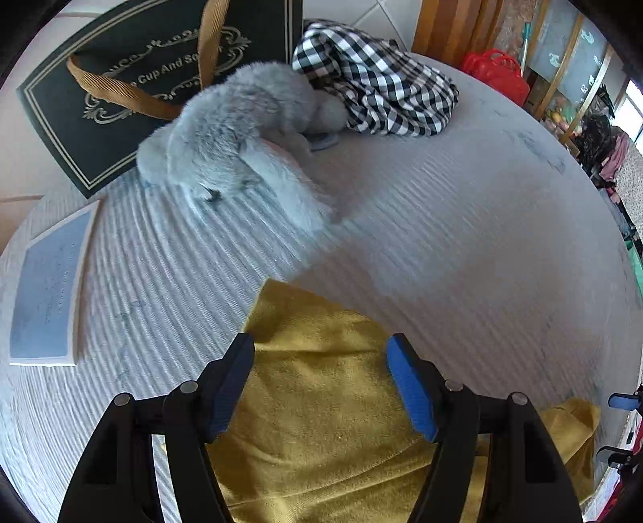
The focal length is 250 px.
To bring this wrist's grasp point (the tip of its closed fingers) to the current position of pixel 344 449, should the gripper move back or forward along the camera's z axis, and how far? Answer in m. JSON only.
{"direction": "back", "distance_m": 0.030}

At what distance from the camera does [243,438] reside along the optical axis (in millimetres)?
107

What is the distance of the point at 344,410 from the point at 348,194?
0.149 m

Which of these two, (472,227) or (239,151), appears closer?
(239,151)

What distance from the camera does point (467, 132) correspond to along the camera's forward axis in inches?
9.67

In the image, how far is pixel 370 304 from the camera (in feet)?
0.488

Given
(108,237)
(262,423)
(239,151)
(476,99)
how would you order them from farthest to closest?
(476,99) → (108,237) → (239,151) → (262,423)

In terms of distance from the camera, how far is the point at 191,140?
0.418 feet

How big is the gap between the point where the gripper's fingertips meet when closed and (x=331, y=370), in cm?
1.9

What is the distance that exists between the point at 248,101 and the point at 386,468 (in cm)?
22.5

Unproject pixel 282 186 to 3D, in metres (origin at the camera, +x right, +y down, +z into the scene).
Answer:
(-0.022, -0.055, 0.146)

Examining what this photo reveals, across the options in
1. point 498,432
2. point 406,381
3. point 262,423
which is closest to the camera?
point 498,432

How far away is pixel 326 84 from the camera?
0.201 metres

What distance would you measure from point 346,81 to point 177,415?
296 mm

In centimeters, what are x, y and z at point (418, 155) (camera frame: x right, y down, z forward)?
(9.9, -11.8, 21.1)

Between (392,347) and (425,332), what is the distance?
1.88 inches

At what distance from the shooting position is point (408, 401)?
0.271 feet

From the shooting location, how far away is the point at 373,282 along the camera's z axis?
154 millimetres

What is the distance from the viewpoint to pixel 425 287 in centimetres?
15.4

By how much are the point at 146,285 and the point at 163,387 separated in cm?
7.3

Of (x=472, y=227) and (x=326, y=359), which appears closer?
(x=326, y=359)

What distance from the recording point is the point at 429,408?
2.57 inches

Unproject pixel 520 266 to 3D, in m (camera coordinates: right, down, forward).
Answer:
(0.177, -0.007, 0.165)

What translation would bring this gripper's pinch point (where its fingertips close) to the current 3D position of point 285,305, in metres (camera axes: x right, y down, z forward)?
(-0.018, -0.018, 0.001)

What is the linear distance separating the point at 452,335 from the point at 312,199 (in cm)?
12.5

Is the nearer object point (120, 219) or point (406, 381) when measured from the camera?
point (406, 381)

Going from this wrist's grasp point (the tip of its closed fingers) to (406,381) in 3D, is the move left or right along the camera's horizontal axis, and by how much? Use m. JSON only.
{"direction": "right", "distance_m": 0.035}
